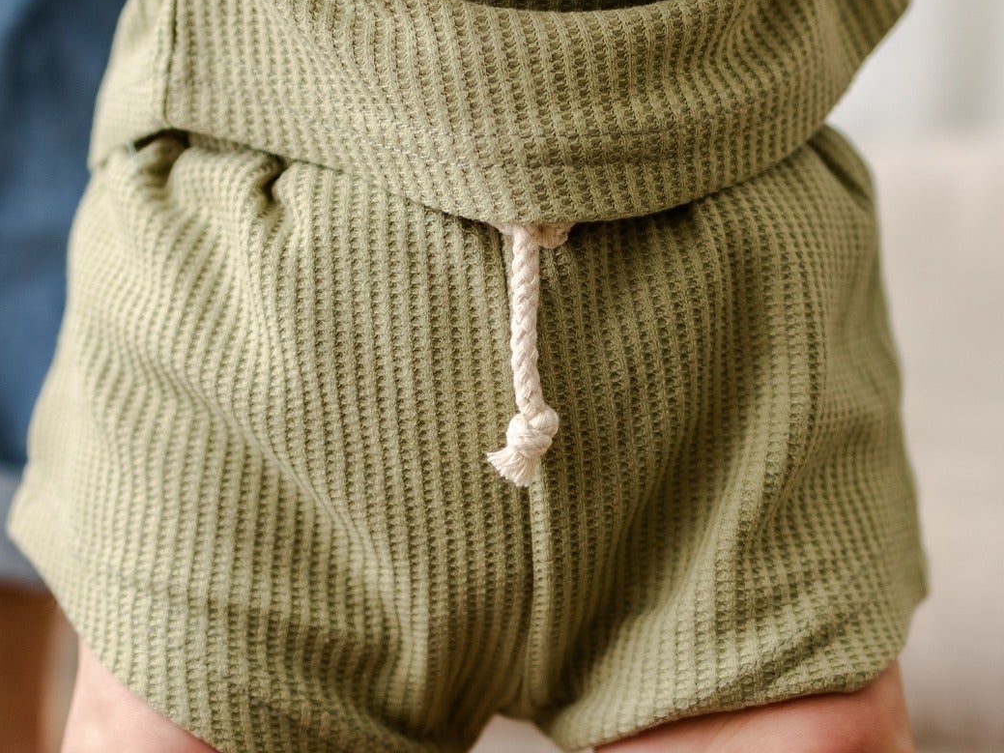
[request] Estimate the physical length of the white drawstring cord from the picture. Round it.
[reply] 7 cm
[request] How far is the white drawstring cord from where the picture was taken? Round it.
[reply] 69 cm
